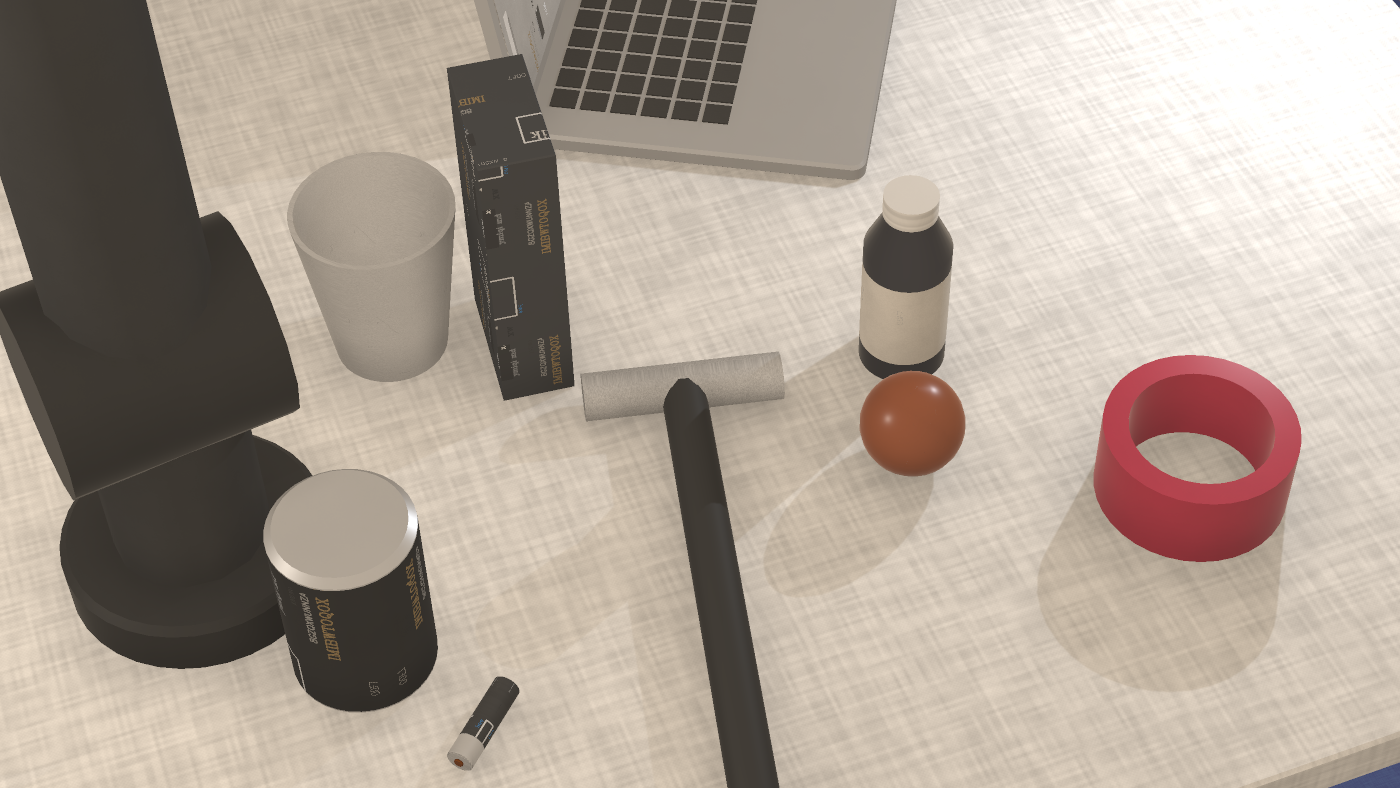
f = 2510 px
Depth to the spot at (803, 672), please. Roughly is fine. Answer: 1.3 m
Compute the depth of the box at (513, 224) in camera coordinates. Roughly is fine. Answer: 1.3 m
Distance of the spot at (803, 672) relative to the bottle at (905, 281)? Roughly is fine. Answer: 0.2 m
